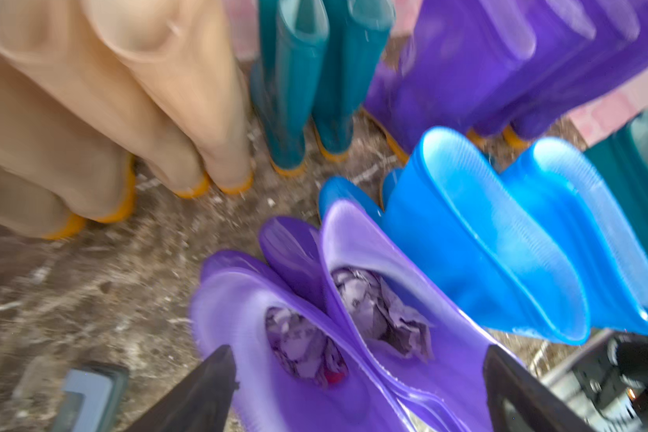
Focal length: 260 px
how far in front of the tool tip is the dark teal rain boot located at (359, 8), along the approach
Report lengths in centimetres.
21 cm.
